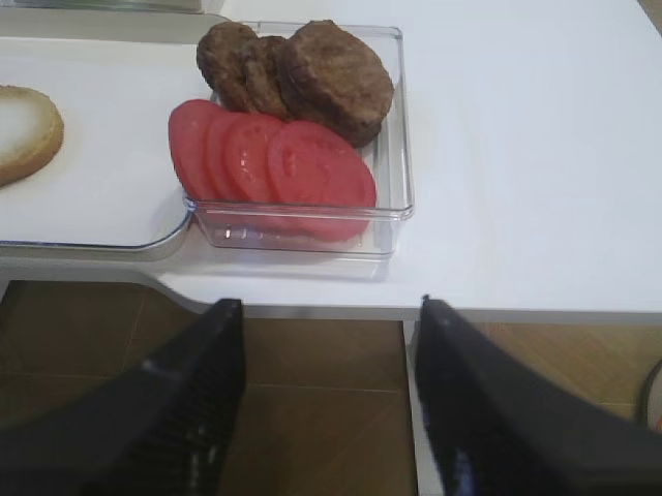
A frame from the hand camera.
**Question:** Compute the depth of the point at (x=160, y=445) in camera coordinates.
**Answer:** 6.6 cm

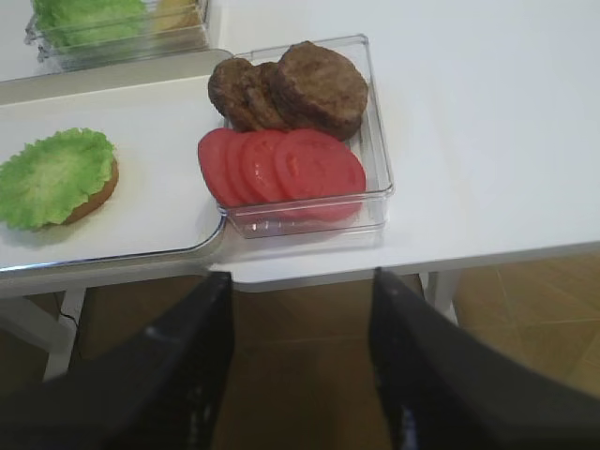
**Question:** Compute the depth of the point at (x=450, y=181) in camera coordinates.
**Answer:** 38.9 cm

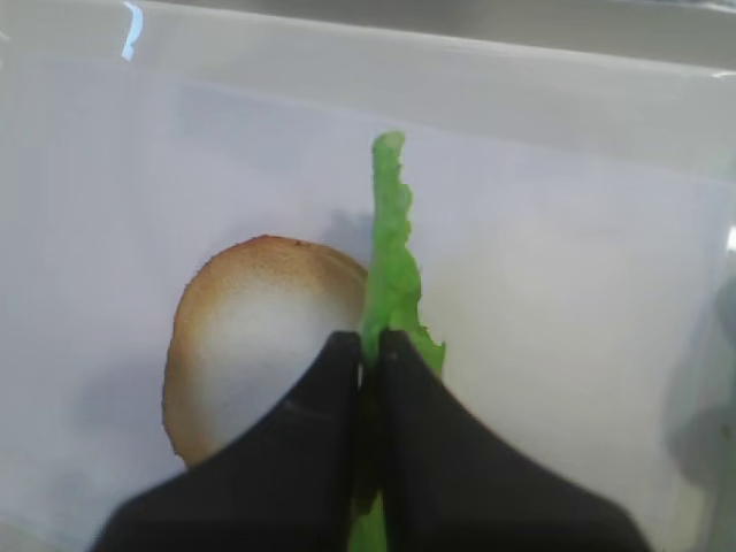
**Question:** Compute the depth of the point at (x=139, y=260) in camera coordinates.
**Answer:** 24.0 cm

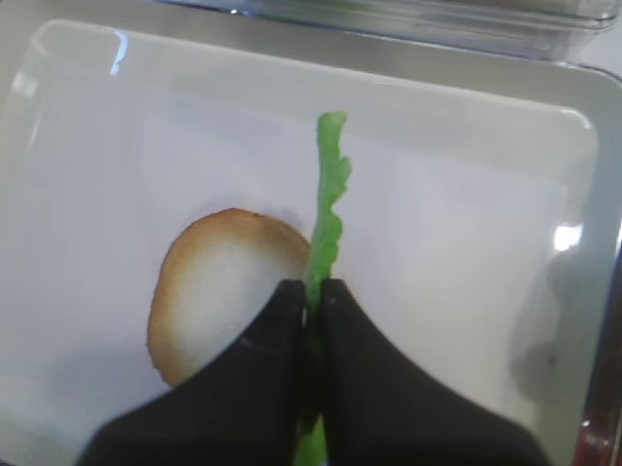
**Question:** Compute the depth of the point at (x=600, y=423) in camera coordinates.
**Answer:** 20.1 cm

